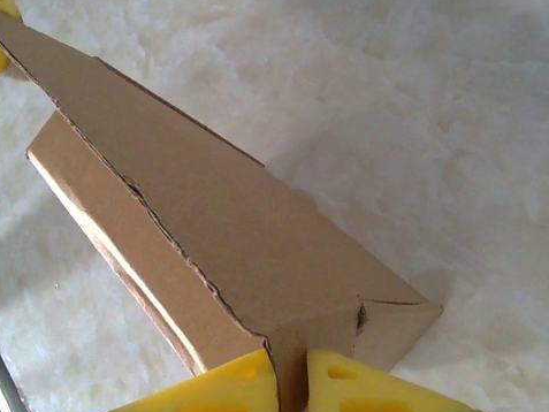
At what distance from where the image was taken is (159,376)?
33.0cm

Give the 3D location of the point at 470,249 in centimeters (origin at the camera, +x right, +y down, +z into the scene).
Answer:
(10.9, 2.4, 24.7)

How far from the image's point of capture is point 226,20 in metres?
0.37

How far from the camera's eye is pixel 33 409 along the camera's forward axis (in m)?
0.38

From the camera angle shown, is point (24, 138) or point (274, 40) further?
point (24, 138)

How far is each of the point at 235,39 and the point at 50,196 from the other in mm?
231

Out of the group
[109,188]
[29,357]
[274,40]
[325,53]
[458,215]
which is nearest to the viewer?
[109,188]

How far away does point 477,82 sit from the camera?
26.4cm

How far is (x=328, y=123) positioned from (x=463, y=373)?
0.17m

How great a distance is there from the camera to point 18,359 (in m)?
0.41

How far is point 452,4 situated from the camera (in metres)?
0.28

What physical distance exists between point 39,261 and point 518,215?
1.294ft

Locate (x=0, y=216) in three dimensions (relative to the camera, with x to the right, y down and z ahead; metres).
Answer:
(-0.277, 0.011, 0.465)

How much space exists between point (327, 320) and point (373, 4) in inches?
10.80

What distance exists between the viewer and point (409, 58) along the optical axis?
0.29m

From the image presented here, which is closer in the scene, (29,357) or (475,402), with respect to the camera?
(475,402)

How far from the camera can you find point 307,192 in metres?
0.30

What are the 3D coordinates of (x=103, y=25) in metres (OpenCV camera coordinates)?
(-0.171, -0.180, 0.454)

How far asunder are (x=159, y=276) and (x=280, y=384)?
2.95 inches

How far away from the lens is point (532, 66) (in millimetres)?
251

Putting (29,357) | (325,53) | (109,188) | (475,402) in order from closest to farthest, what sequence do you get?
(109,188) → (475,402) → (325,53) → (29,357)

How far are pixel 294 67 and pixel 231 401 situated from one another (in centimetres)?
29.2

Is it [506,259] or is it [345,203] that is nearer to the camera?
[506,259]
